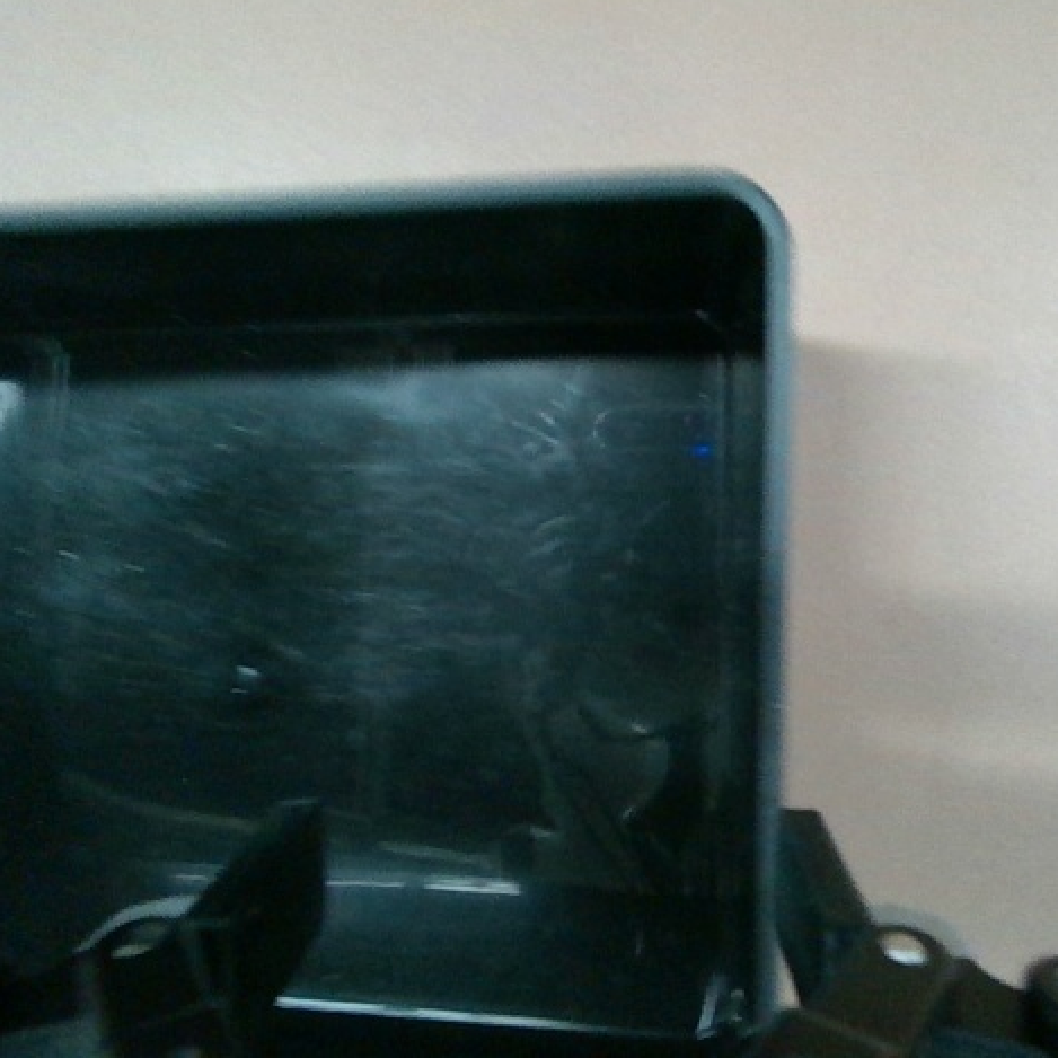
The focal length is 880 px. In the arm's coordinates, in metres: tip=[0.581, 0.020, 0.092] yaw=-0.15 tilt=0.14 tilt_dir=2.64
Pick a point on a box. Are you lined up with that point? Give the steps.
Box: at (768, 542)
Spot straight below the gripper: (617, 699)
Offset right in the image ≈ 0.042 m
Offset up in the image ≈ 0.051 m
Image right, in the arm's axes = (cos(yaw), sin(yaw)) = (cos(-0.15), sin(-0.15)) = (0.989, -0.149)
Image up, in the arm's axes = (-sin(yaw), cos(yaw)) = (0.149, 0.989)
Move = offset right × image right + offset up × image up = 0.042 × (0.989, -0.149) + 0.051 × (0.149, 0.989) = (0.049, 0.044) m
Goal = tip + move = (0.581, 0.020) + (0.049, 0.044) = (0.630, 0.064) m
Distance to move = √(0.049² + 0.044²) = 0.066 m
Lined up (within 0.02 m)? 0.066 ≥ 0.02, so no
